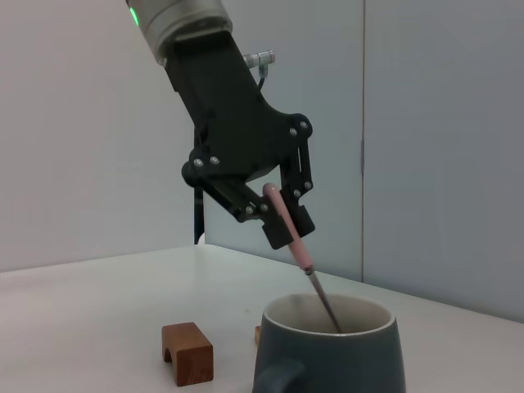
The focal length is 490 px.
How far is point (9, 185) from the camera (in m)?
0.781
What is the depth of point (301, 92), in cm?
79.0
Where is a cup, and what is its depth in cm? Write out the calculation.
Pixel: (303, 356)
Endpoints: (259, 343), (399, 343)
Size in the image = 399 - 259 = 140 px
Real size ~ 8.4 cm
Depth = focal length * real size / size in the image = 490 * 8.4 / 140 = 29.4 cm
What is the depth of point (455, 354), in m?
0.467
